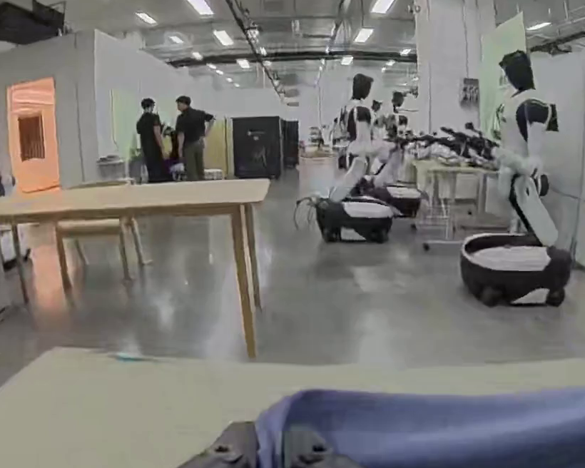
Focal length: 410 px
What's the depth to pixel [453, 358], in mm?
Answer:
1717 mm
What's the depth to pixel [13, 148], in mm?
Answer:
6121 mm
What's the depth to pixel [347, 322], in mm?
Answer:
2154 mm
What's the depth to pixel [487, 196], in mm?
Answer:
4375 mm
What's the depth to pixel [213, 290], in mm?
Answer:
2634 mm
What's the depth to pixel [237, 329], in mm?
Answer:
2078 mm
